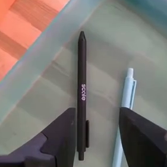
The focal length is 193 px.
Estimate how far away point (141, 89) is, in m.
0.232
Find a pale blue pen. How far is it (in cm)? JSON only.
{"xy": [128, 91], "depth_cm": 22.4}
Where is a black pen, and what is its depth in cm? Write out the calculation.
Position in the image: (81, 94)
Endpoints: (82, 31), (82, 160)
Apparent span = 160 - 31 = 129 px
Physical span ≈ 14.8 cm
Depth = focal length * physical span / apparent span = 193 * 14.8 / 129 = 22.1 cm
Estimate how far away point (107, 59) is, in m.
0.234
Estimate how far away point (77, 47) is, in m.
0.233
